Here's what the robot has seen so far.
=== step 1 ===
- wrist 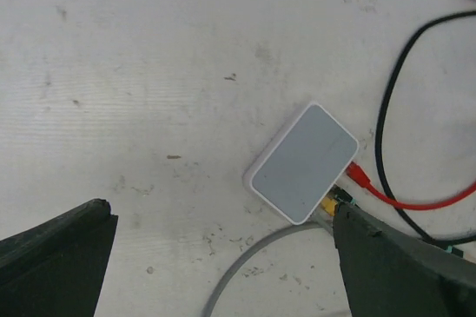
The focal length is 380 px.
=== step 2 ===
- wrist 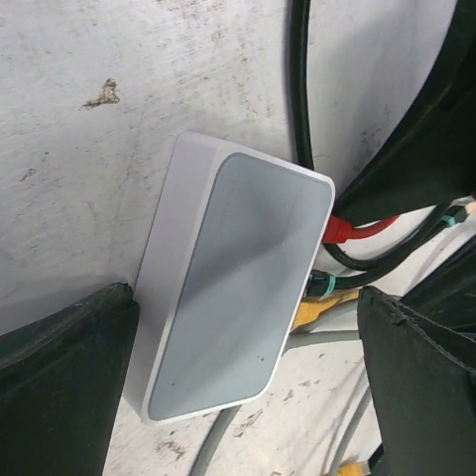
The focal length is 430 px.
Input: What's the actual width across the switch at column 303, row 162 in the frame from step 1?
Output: 0.102 m
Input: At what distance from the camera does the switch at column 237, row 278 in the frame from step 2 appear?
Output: 0.155 m
